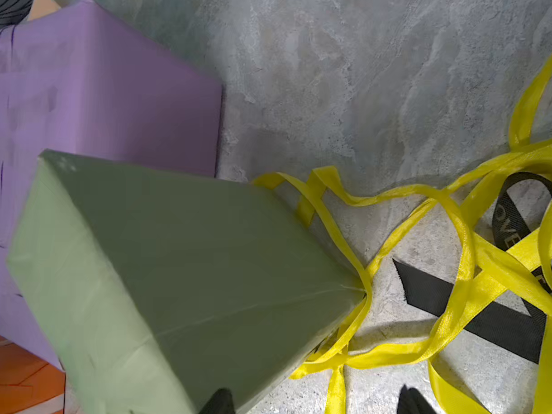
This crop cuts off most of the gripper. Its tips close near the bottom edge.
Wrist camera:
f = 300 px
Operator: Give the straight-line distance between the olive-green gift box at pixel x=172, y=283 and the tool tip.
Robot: Around 0.074 meters.
